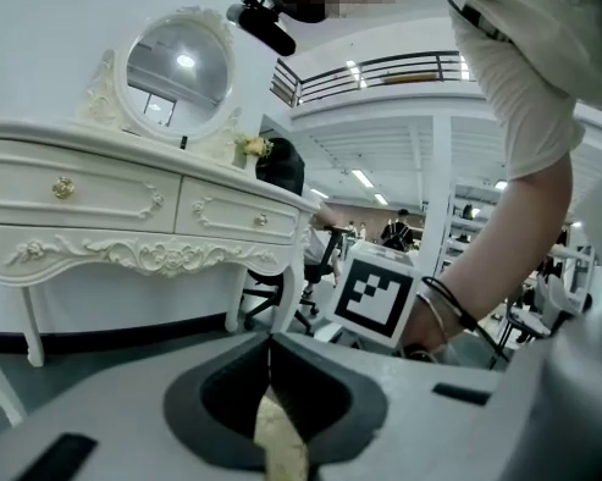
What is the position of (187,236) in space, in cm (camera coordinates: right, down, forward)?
(-23.5, -0.9, 33.7)

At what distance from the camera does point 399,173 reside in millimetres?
4326

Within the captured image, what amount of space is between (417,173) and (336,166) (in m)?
2.026

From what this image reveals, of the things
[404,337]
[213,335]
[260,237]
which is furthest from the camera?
[213,335]

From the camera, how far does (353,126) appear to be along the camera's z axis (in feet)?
9.016

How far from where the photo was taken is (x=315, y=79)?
10.269ft

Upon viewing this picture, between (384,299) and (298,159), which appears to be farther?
(298,159)

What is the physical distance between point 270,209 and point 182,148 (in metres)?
0.445

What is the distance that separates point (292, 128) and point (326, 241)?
3.016 m

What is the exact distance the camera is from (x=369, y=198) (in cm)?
572.7

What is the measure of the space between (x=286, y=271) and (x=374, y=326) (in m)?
0.546

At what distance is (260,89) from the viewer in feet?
2.732

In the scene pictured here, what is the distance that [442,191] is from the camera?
182.6 centimetres

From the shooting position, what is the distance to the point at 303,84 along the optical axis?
328.4cm

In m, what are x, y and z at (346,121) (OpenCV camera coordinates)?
(0.765, -1.898, 2.656)

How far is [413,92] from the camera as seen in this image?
77.28 inches

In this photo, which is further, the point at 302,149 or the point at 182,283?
the point at 302,149
